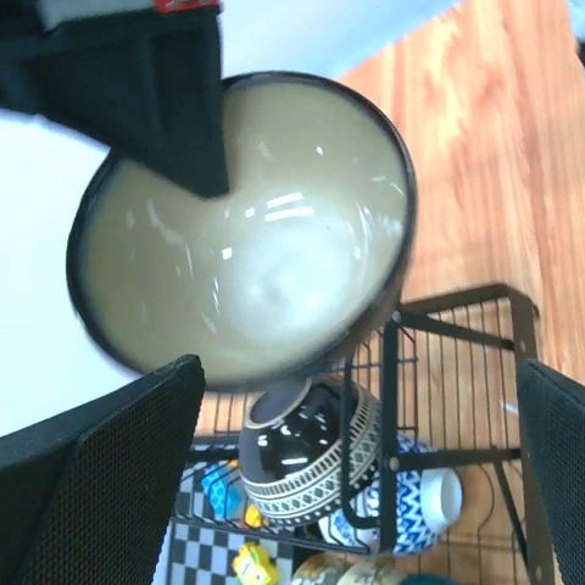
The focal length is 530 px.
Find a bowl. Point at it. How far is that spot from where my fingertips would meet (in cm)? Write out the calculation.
Where the fingertips would meet: at (358, 363), depth ≈ 14.9 cm
Bowl: at (249, 279), depth ≈ 21.8 cm
Forward = object depth - fingertip depth = 21.8 - 14.9 = 6.9 cm
Right of the fingertips ≈ -4.5 cm
Down from the fingertips ≈ -2.6 cm
Distance = sqrt(forward^2 + right^2 + down^2) = sqrt(6.9^2 + (-4.5)^2 + (-2.6)^2) = 8.6 cm
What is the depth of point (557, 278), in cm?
53.6
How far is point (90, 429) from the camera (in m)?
0.088
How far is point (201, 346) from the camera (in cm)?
19.6
